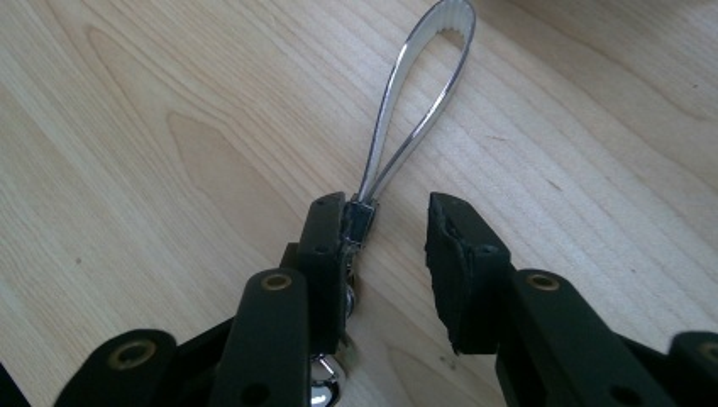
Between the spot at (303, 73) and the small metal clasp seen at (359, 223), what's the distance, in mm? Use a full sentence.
The spot at (303, 73) and the small metal clasp seen at (359, 223) are 68 millimeters apart.
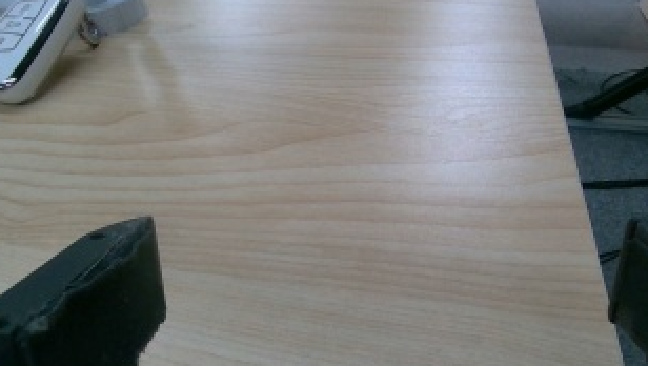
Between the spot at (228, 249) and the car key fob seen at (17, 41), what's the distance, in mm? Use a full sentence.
The spot at (228, 249) and the car key fob seen at (17, 41) are 167 millimeters apart.
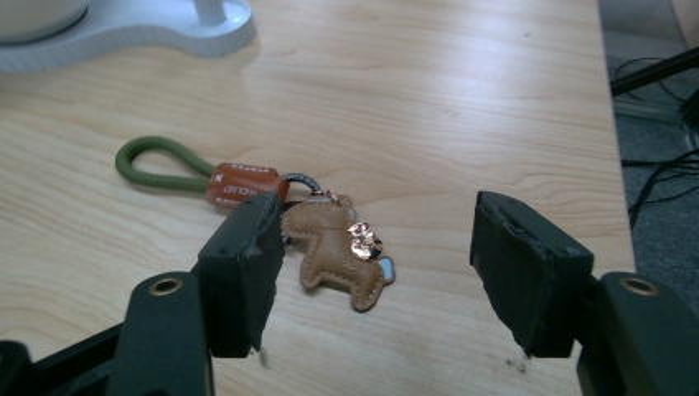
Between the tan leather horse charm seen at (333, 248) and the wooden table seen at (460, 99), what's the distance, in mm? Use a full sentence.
The tan leather horse charm seen at (333, 248) and the wooden table seen at (460, 99) are 136 millimeters apart.
